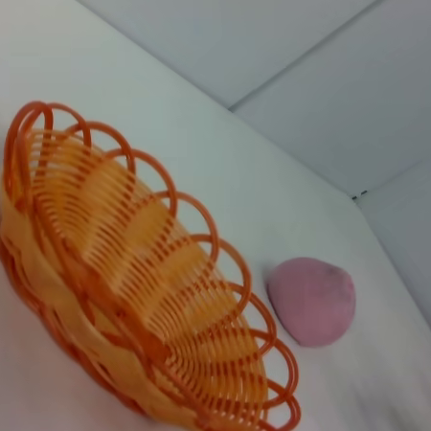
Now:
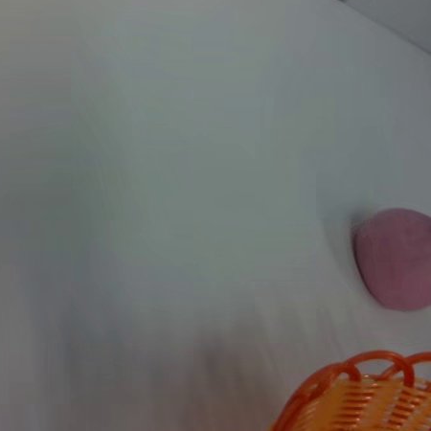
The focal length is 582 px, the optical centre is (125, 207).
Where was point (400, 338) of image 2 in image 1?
[313, 371]
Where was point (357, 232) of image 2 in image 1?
[268, 282]
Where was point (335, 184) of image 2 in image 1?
[245, 242]
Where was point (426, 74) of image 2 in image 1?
[303, 180]
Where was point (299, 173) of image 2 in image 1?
[215, 227]
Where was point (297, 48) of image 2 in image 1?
[203, 138]
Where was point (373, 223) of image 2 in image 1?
[279, 269]
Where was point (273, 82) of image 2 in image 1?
[188, 158]
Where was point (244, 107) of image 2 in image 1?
[168, 169]
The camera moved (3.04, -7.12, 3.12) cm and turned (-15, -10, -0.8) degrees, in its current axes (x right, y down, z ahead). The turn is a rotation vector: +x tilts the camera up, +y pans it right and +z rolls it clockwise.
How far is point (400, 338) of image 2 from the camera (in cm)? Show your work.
Same point in image 1: (313, 371)
Lens distortion: small
With the camera's turn undone = (313, 371) rotated by (15, 10, 0.8) degrees = (422, 224)
Disparity in y = 224 - 338 = -114 px
Pixels from centre = 224 - 207 = 17 px
Depth = (focal length * move down - pixels from centre * move ahead) / disparity = (582 * (-7.12) - 17 * 3.12) / (-114) = (-4143.84 - 53.04) / (-114) = -4196.88 / (-114) = 36.8 cm
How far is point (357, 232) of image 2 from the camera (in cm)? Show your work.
Same point in image 1: (268, 282)
Lens distortion: small
With the camera's turn undone = (268, 282) rotated by (15, 10, 0.8) degrees = (382, 131)
Disparity in y = 131 - 232 = -101 px
Pixels from centre = 131 - 207 = -76 px
Depth = (focal length * move down - pixels from centre * move ahead) / disparity = (582 * (-7.12) - (-76) * 3.12) / (-101) = (-4143.84 - (-237.12)) / (-101) = -3906.72 / (-101) = 38.7 cm
